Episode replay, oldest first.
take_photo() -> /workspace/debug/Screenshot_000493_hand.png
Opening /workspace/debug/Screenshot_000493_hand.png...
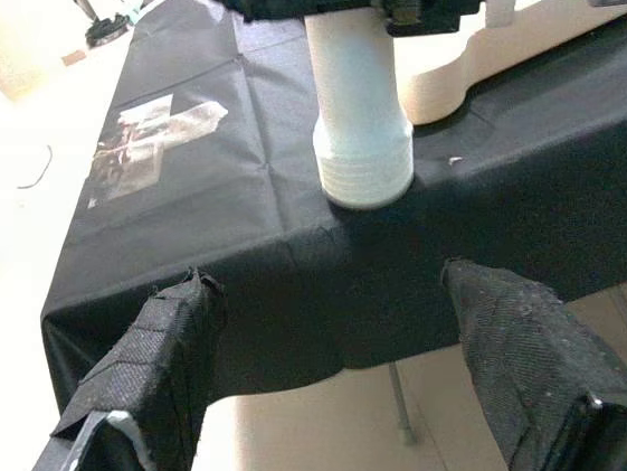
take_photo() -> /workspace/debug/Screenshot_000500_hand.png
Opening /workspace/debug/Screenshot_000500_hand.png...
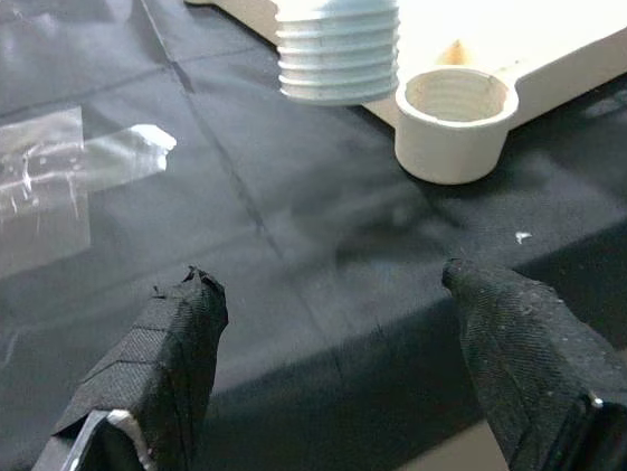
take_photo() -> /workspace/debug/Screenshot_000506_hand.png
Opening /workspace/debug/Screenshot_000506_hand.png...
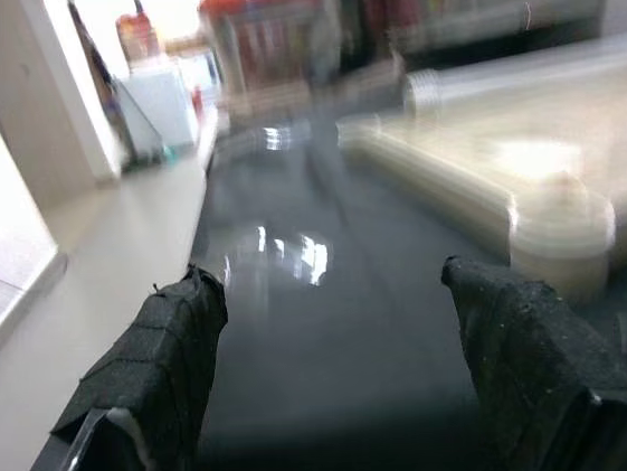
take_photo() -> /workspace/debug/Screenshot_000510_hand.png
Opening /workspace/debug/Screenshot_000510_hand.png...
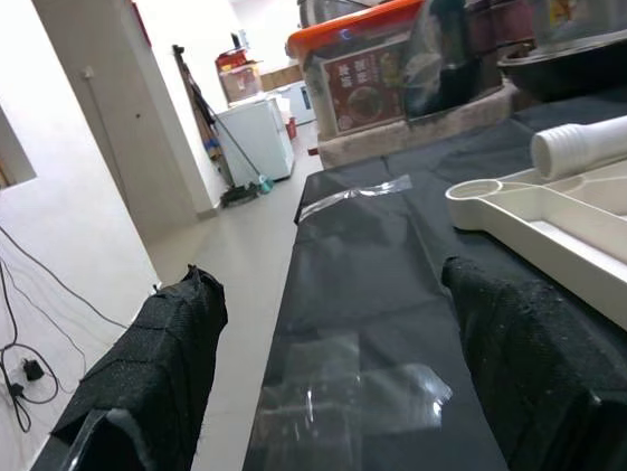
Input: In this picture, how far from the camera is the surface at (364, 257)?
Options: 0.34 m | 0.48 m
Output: 0.48 m
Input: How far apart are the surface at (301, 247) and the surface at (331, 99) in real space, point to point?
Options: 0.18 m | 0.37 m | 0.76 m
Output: 0.76 m
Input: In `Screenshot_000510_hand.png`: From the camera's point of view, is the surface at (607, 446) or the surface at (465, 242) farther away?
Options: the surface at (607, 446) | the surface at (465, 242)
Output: the surface at (465, 242)
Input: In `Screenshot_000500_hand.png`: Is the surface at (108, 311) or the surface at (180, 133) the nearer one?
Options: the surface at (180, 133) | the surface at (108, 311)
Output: the surface at (108, 311)
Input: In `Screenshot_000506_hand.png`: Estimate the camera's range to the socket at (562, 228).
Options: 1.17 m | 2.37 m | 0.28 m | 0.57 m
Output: 0.28 m
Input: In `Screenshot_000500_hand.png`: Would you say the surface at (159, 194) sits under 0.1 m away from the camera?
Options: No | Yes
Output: No
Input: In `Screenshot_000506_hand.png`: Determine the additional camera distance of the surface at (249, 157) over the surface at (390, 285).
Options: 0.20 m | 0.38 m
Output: 0.38 m
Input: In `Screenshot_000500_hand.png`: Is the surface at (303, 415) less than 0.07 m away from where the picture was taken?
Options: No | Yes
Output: No
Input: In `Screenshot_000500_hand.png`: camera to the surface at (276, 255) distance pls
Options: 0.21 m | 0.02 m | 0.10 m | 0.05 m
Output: 0.21 m
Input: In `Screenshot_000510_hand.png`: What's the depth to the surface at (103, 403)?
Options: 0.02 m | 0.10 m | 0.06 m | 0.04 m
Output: 0.06 m
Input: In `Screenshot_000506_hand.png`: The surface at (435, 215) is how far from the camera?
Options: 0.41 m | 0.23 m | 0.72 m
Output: 0.41 m
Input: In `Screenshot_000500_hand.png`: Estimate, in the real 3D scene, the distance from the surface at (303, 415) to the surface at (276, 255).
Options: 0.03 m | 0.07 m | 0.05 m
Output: 0.07 m
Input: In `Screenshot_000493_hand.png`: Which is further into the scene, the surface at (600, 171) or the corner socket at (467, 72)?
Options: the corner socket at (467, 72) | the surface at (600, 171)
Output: the corner socket at (467, 72)
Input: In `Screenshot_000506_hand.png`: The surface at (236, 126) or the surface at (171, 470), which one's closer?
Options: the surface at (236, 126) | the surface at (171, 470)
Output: the surface at (171, 470)
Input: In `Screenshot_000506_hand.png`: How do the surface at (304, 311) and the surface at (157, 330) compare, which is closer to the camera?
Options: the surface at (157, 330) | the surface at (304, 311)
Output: the surface at (157, 330)
